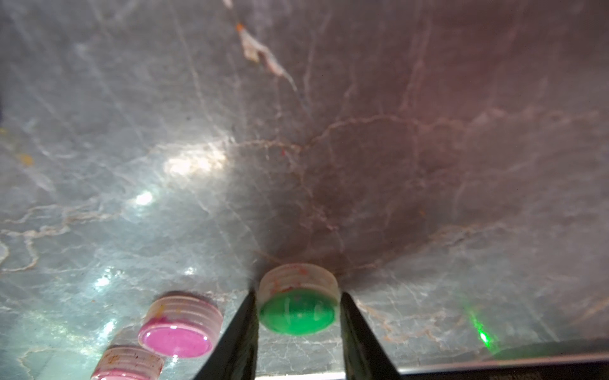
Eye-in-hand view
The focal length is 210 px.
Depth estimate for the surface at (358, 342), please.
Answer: It's about 68 millimetres away.
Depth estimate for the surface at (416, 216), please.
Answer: It's about 73 millimetres away.
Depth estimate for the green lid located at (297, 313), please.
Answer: It's about 80 millimetres away.
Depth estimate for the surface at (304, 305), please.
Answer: It's about 79 millimetres away.
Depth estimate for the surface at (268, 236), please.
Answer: It's about 76 millimetres away.
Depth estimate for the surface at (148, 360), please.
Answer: It's about 124 millimetres away.
